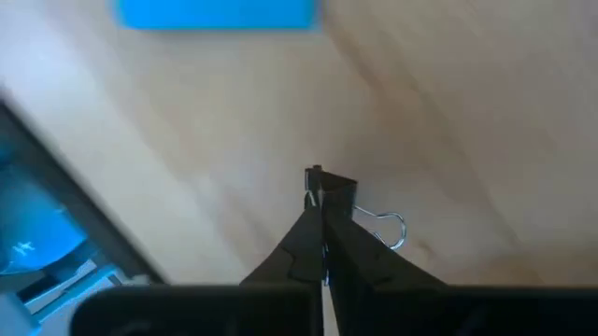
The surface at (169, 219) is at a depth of 17.1 centimeters.
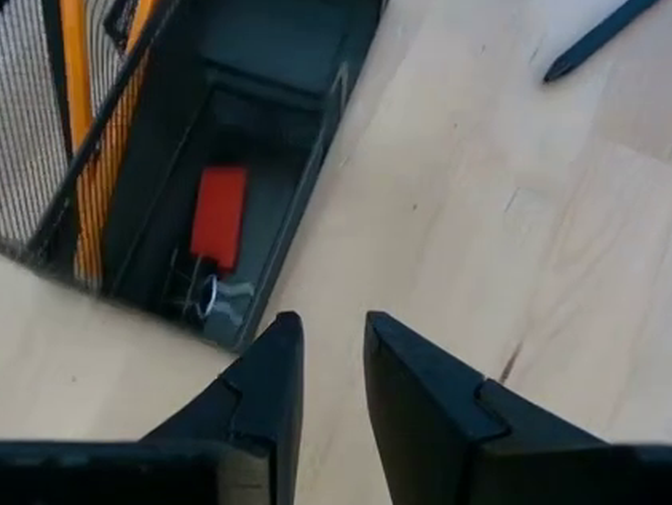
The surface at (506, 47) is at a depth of 27.0 centimeters.
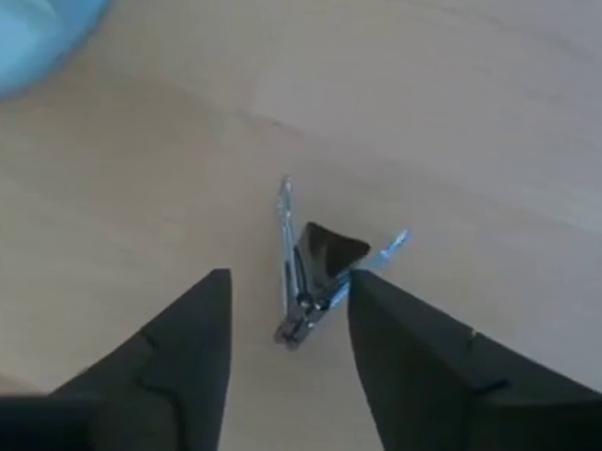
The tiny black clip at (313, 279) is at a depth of 13.6 centimeters.
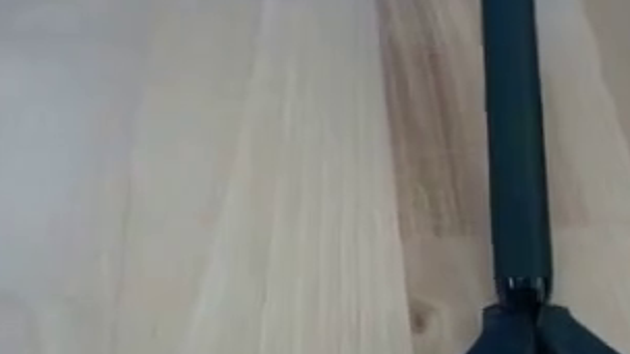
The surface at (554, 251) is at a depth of 11.8 centimeters.
